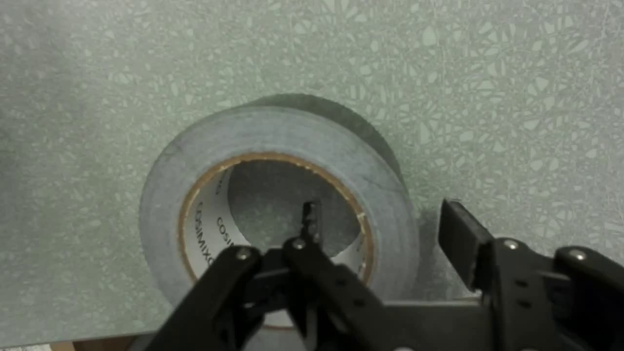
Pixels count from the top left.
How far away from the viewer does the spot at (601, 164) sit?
About 16.6 cm.
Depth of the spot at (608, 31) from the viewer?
About 14.9 cm.
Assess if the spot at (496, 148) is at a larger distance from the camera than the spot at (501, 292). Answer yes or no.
Yes.
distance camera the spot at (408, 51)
About 16.3 cm.
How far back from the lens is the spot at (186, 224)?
About 15.2 cm.
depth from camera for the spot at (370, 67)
About 16.7 cm.
